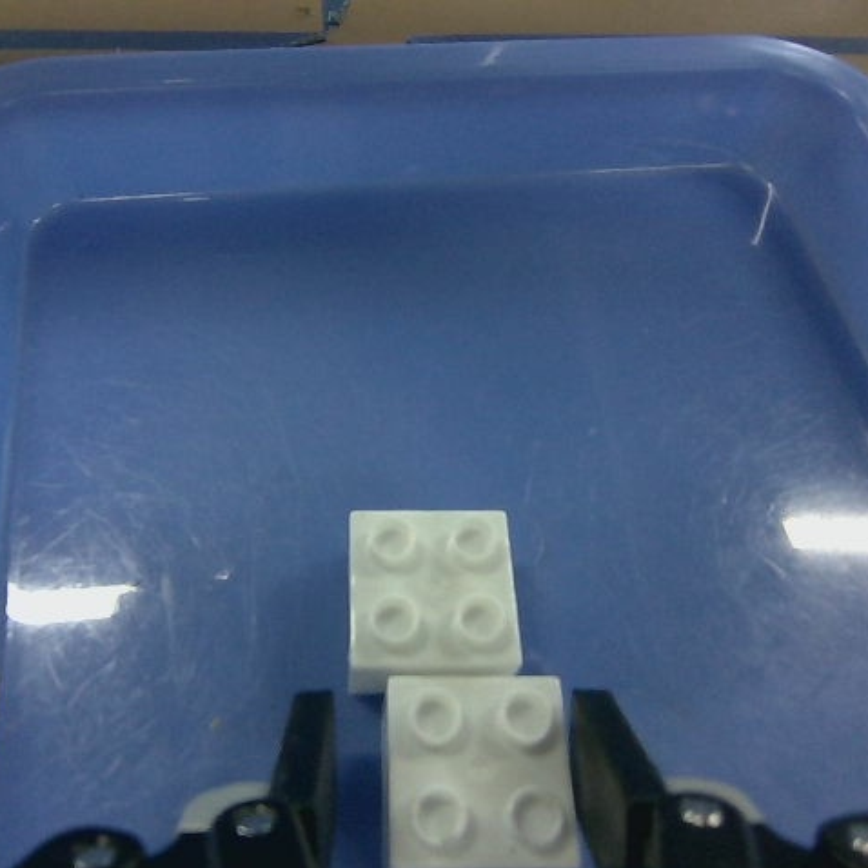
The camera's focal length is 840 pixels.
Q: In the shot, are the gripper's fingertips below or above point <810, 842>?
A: The gripper's fingertips appear above point <810, 842> in the shot.
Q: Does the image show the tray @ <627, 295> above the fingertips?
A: Yes.
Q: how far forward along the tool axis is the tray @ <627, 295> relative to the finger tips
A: 7.7 cm along the approach axis.
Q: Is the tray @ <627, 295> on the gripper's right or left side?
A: The answer is right.
